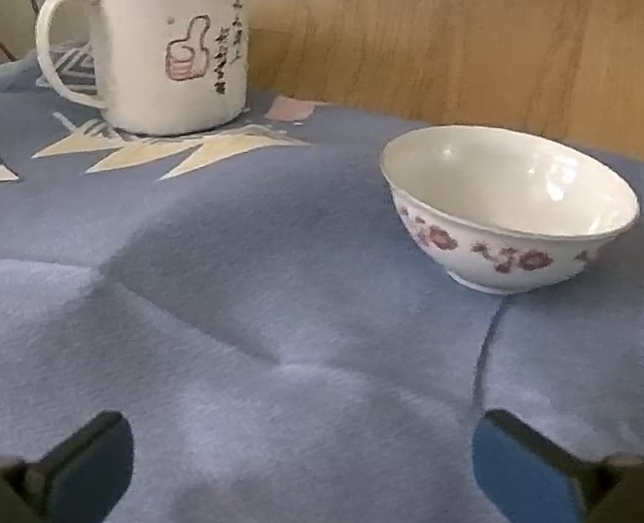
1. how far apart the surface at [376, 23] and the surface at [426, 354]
0.287 m
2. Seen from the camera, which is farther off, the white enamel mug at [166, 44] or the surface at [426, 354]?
the white enamel mug at [166, 44]
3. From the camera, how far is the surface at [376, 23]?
0.439 m
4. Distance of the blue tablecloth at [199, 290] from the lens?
0.229 m
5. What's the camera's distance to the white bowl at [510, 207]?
0.277 m
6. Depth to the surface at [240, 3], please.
0.355 m
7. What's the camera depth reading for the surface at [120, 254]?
0.230 m
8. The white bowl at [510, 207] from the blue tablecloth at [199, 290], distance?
0.129 m
